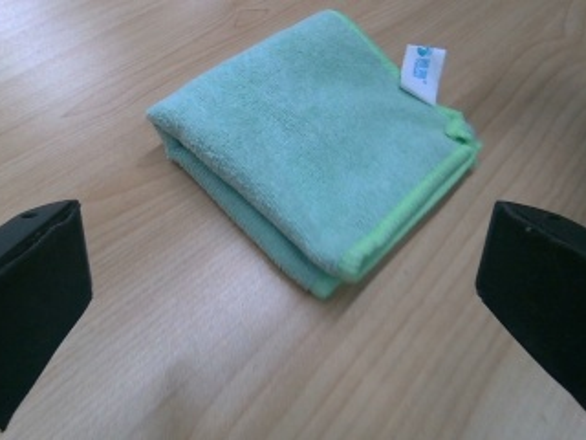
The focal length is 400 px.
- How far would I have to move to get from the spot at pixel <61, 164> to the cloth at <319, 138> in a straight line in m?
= 0.128
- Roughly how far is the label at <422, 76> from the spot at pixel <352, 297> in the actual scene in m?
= 0.128
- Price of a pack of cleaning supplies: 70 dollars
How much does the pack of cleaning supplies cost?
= 70 dollars
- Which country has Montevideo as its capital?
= Montevideo is the capital of Uruguay.
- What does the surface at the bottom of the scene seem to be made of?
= Wood or wood-effect laminate
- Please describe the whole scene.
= A folded green cloth with a brighter green border and a small white tag lies on a light brown wood-grain surface. Two dark gripper fingers reach in from the left and right edges of the view.
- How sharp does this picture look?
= Slightly soft and grainy
